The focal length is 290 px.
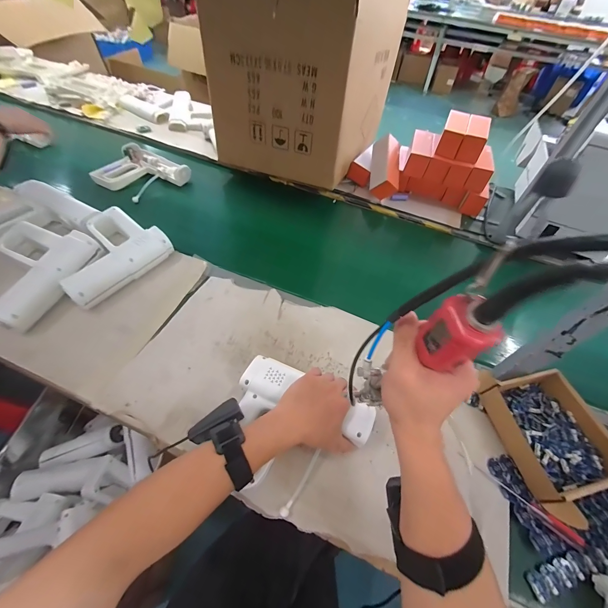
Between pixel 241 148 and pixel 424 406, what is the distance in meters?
0.824

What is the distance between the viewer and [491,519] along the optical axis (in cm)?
41.1

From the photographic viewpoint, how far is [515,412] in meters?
0.469

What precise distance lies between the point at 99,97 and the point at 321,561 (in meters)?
1.629

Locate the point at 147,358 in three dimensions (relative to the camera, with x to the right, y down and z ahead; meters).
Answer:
(-0.282, 0.098, 0.531)

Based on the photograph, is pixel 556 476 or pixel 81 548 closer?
pixel 81 548

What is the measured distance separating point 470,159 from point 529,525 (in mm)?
804

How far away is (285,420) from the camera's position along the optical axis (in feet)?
1.265

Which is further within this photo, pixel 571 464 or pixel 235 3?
pixel 235 3

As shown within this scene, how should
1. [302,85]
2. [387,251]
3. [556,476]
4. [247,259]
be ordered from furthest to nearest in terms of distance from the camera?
[387,251]
[247,259]
[302,85]
[556,476]

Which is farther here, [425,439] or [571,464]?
[571,464]

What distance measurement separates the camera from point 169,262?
2.155 feet

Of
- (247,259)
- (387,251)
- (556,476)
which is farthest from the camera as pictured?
(387,251)

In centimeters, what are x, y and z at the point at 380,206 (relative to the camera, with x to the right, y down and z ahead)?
(22.5, -28.5, 85.7)

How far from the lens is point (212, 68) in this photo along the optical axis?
2.345ft

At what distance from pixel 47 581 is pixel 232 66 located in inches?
35.59

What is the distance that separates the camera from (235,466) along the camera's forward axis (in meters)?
0.333

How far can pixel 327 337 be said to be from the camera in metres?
0.557

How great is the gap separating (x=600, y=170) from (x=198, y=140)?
1.176 m

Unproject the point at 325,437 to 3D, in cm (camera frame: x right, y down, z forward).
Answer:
(2.9, 18.5, 40.3)

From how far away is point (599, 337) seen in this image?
33.21 inches

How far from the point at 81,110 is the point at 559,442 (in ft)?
5.502

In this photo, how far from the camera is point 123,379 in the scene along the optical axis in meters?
0.499
